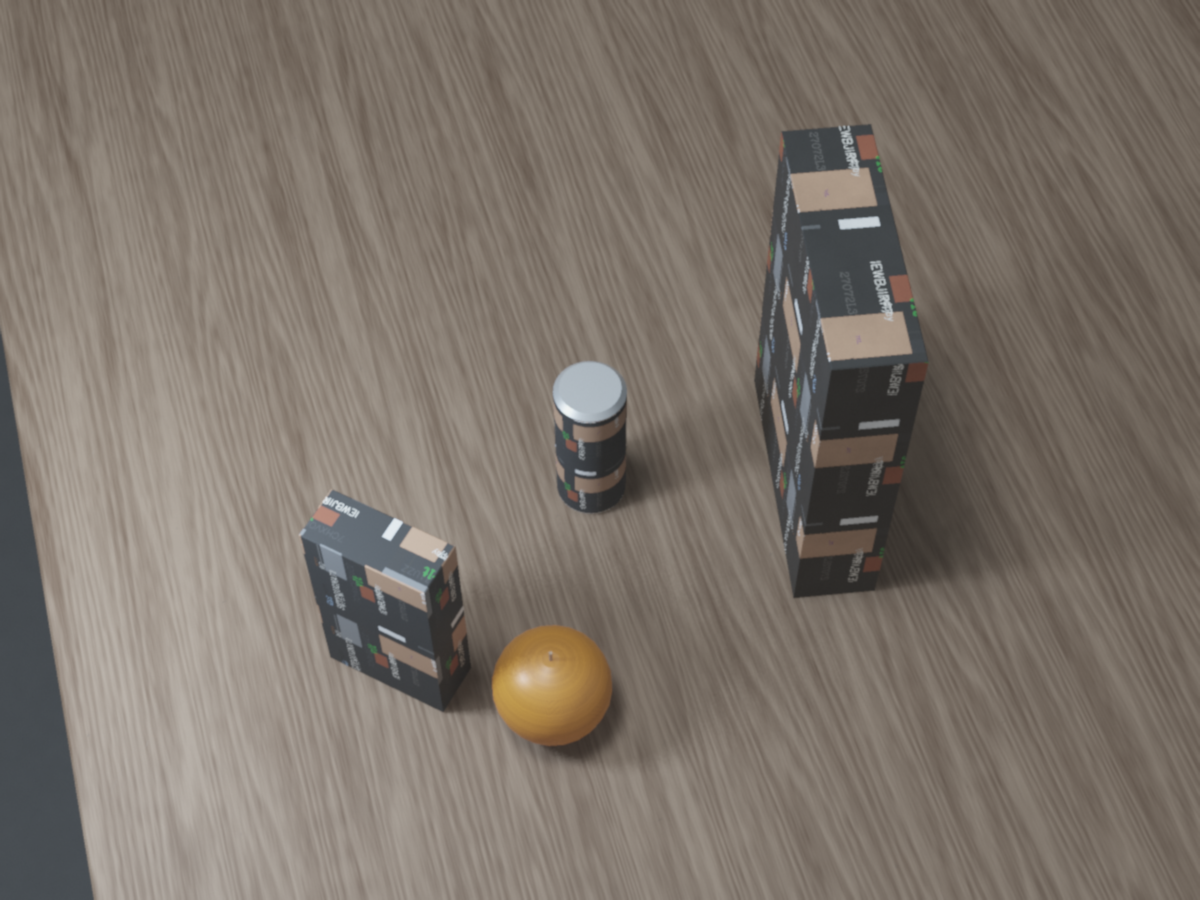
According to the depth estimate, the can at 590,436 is 1.40 m from the camera.
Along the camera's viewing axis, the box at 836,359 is 1.21 m out.
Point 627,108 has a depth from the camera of 1.72 m.
